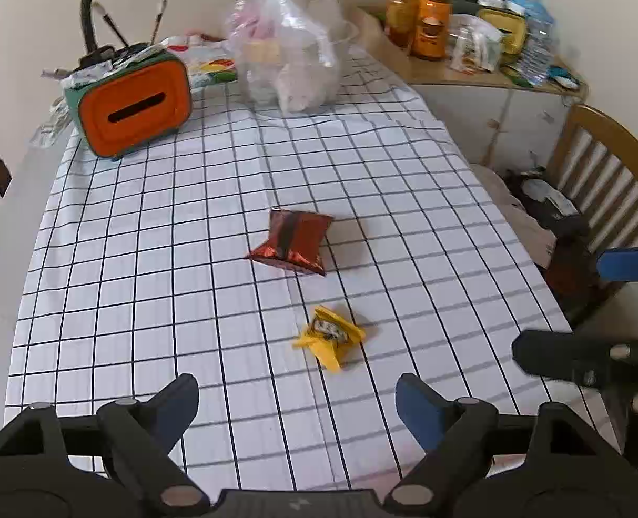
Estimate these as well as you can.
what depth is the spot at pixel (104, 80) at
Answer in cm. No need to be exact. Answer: 47 centimetres
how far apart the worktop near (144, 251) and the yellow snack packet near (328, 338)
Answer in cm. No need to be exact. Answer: 26 centimetres
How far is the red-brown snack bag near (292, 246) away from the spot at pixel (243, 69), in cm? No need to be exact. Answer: 38 centimetres
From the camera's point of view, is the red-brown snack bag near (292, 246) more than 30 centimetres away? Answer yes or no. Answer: yes
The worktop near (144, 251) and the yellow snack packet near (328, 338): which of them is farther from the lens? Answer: the worktop
